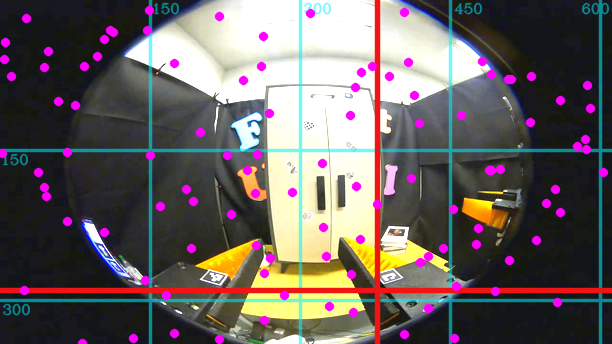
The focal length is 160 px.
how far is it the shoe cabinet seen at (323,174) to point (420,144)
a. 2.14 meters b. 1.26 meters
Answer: b
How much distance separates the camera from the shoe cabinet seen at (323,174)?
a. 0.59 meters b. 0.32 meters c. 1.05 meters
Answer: a
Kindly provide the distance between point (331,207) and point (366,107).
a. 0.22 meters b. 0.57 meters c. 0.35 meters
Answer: b
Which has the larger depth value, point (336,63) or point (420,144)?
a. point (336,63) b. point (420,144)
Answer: a
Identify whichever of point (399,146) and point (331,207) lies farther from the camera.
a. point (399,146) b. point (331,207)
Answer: a
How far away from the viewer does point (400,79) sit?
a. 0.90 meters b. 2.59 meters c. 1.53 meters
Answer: c
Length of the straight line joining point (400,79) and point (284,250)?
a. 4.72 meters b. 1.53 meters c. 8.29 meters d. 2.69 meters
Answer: d
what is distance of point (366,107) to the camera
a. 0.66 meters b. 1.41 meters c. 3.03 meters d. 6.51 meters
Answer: a
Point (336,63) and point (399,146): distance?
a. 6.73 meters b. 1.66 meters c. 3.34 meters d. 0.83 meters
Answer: b
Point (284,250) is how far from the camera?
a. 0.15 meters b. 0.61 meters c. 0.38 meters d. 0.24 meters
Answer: b
